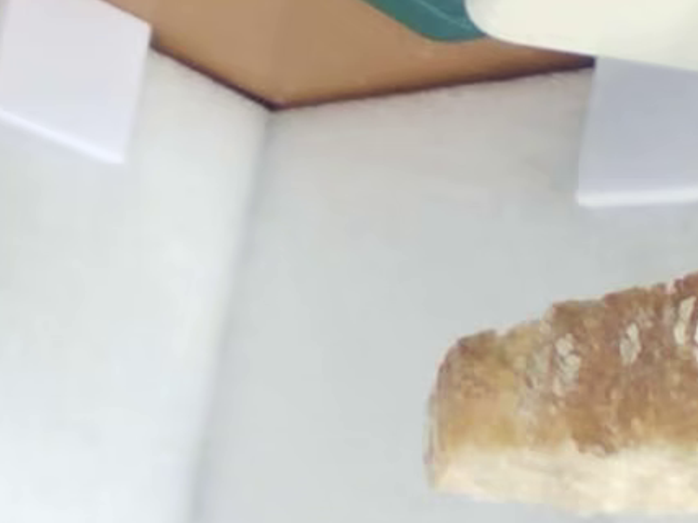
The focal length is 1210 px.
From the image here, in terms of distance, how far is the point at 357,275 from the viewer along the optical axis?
59.4cm

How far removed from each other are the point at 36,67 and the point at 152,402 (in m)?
0.177

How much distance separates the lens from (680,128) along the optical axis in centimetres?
51.1

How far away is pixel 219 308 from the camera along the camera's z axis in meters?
0.640

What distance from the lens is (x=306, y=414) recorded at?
1.935 feet

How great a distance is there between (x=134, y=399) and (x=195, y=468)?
52 mm

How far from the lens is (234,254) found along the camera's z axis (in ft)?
2.129

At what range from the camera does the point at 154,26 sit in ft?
1.986

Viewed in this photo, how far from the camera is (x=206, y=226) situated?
0.638 metres

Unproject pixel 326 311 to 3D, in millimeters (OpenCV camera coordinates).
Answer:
(-10, 24, 600)

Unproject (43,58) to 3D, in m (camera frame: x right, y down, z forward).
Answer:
(-0.144, -0.099, 0.571)

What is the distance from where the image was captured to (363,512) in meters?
0.553

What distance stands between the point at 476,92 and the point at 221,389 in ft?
0.635

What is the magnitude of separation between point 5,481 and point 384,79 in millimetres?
268

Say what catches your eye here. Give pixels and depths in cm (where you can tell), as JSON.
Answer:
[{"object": "block", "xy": [680, 141], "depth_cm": 50.9}, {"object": "bread", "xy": [685, 391]}]
